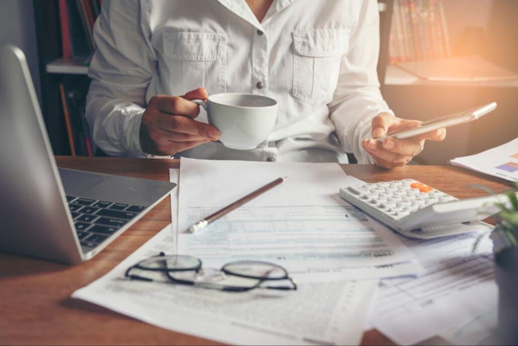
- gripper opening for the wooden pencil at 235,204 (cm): 0.6
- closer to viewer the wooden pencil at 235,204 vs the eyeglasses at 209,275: eyeglasses
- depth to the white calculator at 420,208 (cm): 72.2
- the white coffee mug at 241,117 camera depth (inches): 32.2
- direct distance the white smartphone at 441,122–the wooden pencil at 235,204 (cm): 25.6
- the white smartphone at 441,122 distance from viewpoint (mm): 842
